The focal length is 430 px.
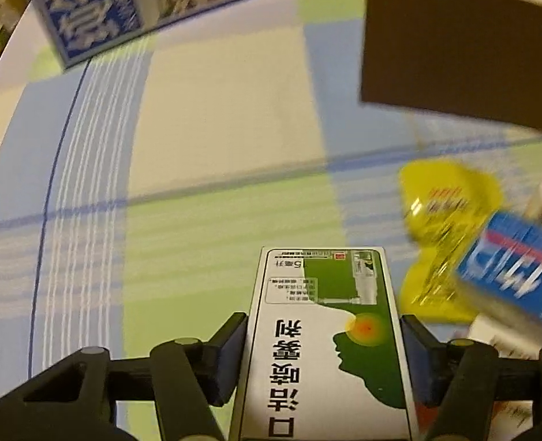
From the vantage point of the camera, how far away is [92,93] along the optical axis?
0.36 m

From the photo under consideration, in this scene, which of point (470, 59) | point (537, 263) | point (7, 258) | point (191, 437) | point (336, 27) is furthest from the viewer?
point (336, 27)

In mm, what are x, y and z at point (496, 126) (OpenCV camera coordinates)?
(177, -75, 303)

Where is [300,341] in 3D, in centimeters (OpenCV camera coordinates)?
(0.9, 3.7, 13.0)

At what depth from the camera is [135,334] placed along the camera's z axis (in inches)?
9.84

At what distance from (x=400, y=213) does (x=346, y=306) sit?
148 mm

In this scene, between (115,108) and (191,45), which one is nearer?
(115,108)

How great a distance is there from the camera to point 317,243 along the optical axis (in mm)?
270

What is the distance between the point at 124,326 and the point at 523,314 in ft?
0.74

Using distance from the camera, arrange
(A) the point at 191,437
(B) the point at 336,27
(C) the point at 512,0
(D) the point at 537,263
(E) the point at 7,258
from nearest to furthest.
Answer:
(A) the point at 191,437
(D) the point at 537,263
(C) the point at 512,0
(E) the point at 7,258
(B) the point at 336,27

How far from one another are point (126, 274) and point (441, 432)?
0.798 ft

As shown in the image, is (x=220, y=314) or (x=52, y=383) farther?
(x=220, y=314)

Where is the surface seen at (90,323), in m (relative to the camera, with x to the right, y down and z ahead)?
(-0.118, 0.065, 0.256)

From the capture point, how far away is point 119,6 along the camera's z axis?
0.36m

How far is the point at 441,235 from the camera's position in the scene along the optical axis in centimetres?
24.8

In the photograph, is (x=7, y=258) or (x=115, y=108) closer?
(x=7, y=258)

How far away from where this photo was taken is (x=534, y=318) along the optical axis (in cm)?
17.2

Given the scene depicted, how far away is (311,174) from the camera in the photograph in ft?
0.97

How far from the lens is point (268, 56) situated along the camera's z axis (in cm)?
36.4

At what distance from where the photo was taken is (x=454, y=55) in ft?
0.85

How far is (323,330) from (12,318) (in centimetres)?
24.2

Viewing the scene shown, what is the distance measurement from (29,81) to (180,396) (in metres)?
0.43

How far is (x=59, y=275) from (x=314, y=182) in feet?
0.63
